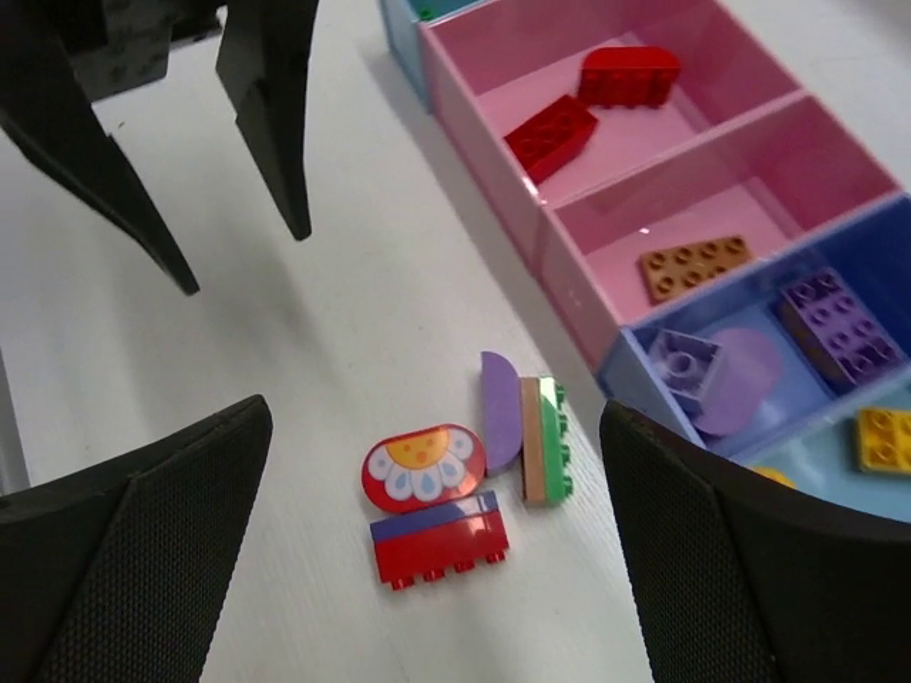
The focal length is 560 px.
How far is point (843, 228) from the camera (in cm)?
27.3
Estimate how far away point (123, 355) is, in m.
0.35
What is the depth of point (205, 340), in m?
0.35
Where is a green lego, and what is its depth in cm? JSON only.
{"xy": [558, 483], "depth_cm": 27.5}
